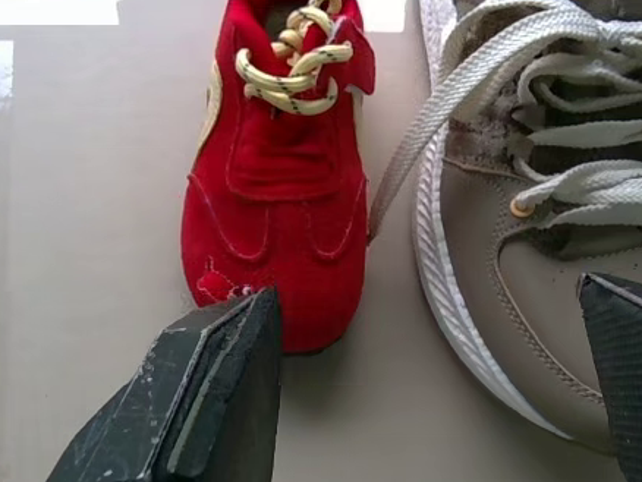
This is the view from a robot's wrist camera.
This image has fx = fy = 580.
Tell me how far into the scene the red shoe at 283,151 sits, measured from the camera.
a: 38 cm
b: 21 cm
b
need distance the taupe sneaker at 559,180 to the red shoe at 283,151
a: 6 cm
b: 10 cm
b
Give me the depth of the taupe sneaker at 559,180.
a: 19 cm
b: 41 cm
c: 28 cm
a
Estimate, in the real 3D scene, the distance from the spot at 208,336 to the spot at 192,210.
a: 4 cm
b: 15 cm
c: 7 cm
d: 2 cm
b
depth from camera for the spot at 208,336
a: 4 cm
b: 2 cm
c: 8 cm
c
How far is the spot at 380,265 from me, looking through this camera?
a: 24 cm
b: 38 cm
a
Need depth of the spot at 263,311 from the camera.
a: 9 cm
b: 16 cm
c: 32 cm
a
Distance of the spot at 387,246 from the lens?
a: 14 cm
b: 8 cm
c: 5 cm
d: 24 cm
d
